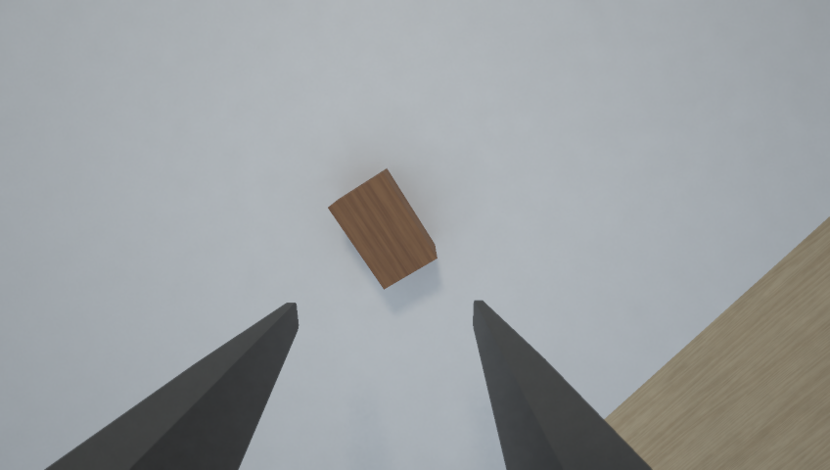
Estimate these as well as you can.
Aligning the claw with the block located at (384, 229) in the tool frame takes 0.4 cm to the left and 1.5 cm up.
With the gripper as reference, the spot at pixel (701, 117) sits to the right.
Straight-line range from the fingertips to the spot at pixel (461, 369): 11.9 cm.
The sideways correction needed to align the end effector with the spot at pixel (489, 212) is 5.2 cm to the right.
